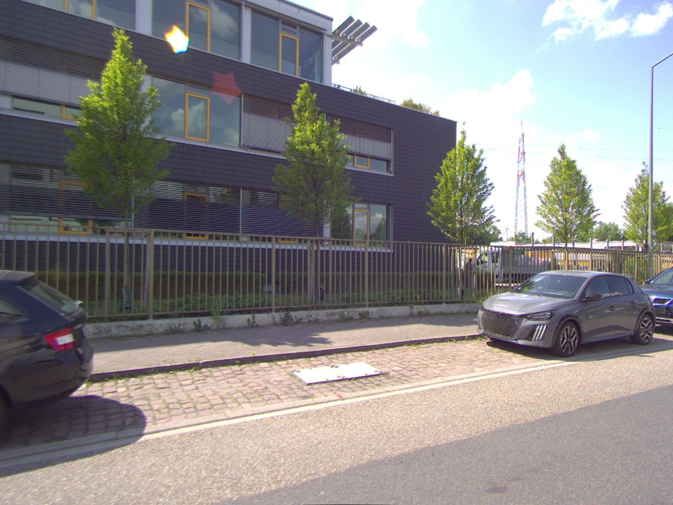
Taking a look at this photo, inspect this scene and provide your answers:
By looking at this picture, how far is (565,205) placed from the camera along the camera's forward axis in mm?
15231

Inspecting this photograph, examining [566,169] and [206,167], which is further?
[206,167]

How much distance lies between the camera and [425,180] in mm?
22833

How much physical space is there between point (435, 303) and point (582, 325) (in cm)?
429

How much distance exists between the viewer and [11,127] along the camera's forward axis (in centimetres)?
1353

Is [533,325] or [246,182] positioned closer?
[533,325]

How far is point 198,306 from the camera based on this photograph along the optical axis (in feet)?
28.5

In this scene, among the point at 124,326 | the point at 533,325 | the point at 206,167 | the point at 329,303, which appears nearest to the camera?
the point at 533,325

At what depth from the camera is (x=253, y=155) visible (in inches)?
691

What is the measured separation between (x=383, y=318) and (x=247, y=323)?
3.19m

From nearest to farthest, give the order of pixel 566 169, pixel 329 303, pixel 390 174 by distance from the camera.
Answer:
pixel 329 303 → pixel 566 169 → pixel 390 174

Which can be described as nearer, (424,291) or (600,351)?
(600,351)

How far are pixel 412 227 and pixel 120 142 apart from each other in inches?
631

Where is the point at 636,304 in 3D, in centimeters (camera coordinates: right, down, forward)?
(610, 101, 822)

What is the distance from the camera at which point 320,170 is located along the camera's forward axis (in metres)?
11.3

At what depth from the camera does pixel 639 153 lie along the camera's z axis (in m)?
14.3

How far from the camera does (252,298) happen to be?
936cm

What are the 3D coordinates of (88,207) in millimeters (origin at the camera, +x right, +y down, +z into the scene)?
(-8679, -1499, 14792)

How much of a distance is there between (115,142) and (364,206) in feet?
44.5

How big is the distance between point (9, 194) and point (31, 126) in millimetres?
2236

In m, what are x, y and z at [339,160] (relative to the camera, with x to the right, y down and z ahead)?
(0.09, -2.40, 11.32)

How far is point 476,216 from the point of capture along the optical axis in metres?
13.7

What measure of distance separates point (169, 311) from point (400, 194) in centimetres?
1558
